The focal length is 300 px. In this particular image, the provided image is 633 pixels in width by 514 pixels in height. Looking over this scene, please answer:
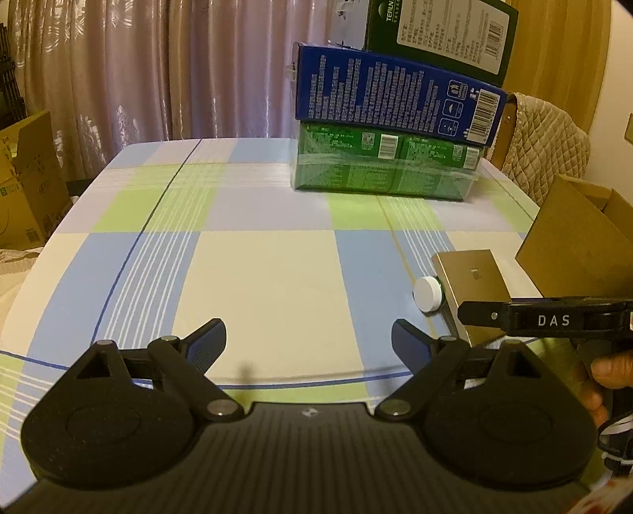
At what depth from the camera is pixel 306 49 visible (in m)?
0.260

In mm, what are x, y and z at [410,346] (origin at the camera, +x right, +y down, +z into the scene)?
(42, 40, 114)

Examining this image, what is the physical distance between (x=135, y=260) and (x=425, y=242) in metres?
0.320

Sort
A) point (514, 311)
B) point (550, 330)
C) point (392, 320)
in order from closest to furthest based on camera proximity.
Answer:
1. point (550, 330)
2. point (514, 311)
3. point (392, 320)

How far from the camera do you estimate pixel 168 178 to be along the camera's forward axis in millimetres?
387

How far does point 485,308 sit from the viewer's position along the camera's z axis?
18.3 centimetres

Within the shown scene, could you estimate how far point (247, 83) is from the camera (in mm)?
1119

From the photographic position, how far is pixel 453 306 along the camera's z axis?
217mm

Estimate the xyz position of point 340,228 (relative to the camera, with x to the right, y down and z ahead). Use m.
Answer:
(0.035, -0.025, 0.331)

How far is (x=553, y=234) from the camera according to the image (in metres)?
0.253

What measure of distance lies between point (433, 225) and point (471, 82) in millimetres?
196

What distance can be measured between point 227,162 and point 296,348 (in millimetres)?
327

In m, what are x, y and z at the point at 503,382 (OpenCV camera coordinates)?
(0.052, 0.035, 0.060)

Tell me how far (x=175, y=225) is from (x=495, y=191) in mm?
533

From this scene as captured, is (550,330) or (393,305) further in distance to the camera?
(393,305)

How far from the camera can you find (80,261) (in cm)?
24.9

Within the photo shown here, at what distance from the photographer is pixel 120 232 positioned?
0.291 m

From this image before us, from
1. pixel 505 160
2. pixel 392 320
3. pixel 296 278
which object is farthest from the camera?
pixel 505 160

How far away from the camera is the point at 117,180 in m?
0.374

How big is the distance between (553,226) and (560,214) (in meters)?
0.017

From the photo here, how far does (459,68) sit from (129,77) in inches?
52.85

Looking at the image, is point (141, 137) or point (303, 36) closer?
point (303, 36)

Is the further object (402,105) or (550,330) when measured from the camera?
(402,105)
